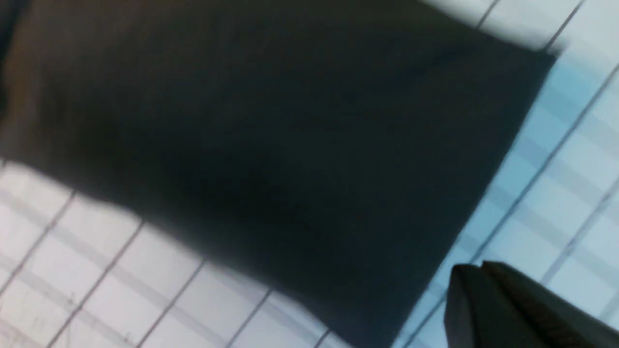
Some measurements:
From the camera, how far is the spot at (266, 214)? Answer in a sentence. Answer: The spot at (266, 214) has a depth from the camera of 28.3 centimetres.
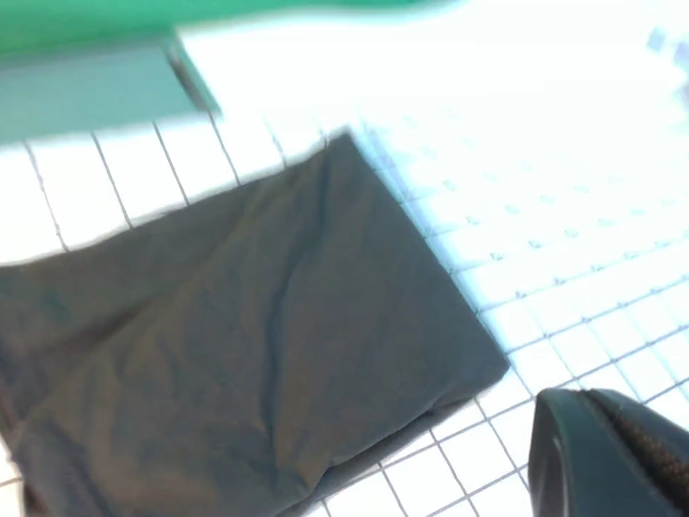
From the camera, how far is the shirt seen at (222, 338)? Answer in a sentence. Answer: The shirt seen at (222, 338) has a depth from the camera of 42.0 centimetres.
